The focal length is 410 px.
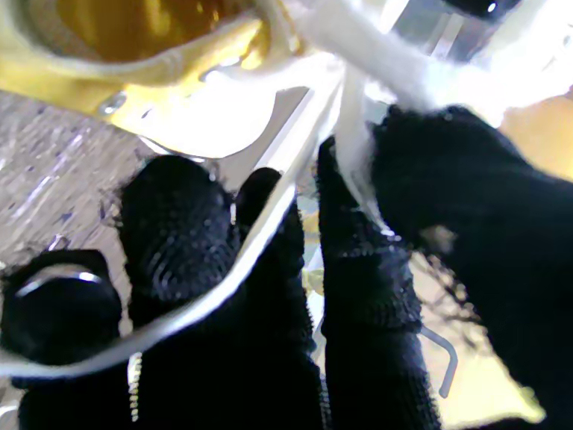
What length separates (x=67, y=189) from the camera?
6.92 inches

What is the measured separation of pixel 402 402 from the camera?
105 mm

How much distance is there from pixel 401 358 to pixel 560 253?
0.065m

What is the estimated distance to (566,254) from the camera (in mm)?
55

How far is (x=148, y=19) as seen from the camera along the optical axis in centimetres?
11.0

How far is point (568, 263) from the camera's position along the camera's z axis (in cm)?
5.4

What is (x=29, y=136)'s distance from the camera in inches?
5.37

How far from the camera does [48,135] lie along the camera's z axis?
0.146 meters

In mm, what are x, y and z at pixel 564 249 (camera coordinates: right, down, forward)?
(35, 4, 55)

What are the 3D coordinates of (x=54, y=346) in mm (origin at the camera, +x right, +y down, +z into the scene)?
(-44, 25, 72)

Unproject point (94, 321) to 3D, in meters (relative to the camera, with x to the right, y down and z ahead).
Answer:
(-0.038, 0.021, 0.077)

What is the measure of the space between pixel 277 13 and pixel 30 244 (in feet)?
0.493

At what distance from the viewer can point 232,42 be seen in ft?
0.303

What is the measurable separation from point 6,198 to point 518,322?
0.159 meters

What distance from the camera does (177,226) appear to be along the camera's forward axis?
0.070 metres
